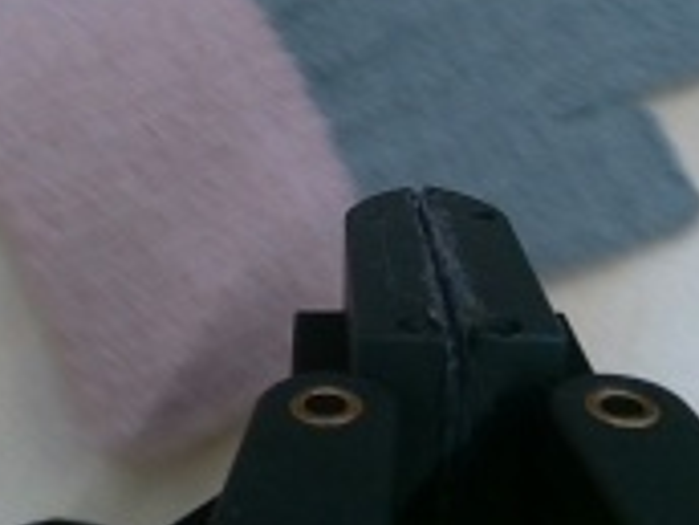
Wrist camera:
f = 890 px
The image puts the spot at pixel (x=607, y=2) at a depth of 0.18 m.
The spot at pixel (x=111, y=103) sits 0.15 m from the camera.
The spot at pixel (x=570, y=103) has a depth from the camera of 0.17 m.
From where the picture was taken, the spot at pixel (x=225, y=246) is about 0.14 m away.
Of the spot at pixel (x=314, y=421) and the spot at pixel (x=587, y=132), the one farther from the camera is the spot at pixel (x=587, y=132).
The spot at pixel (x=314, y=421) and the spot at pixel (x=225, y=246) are 0.07 m apart.
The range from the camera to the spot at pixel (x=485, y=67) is 0.17 m.
